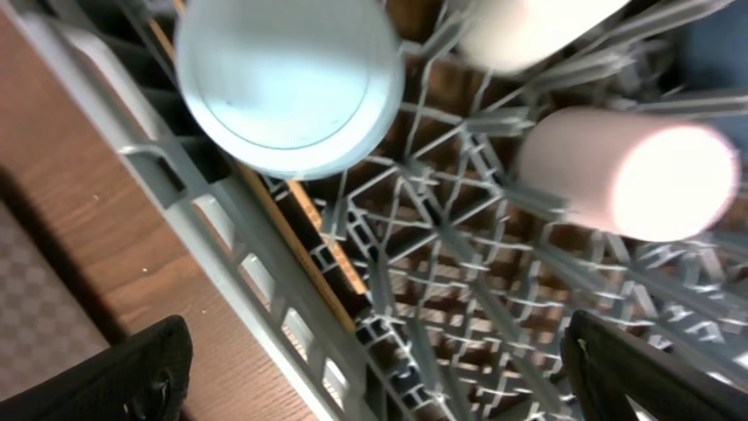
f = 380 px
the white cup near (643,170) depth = 16.9 centimetres.
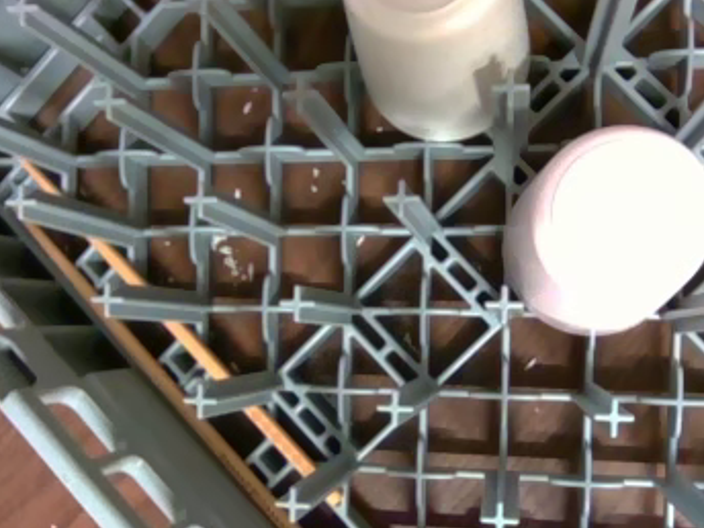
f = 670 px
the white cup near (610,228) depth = 20.7 centimetres.
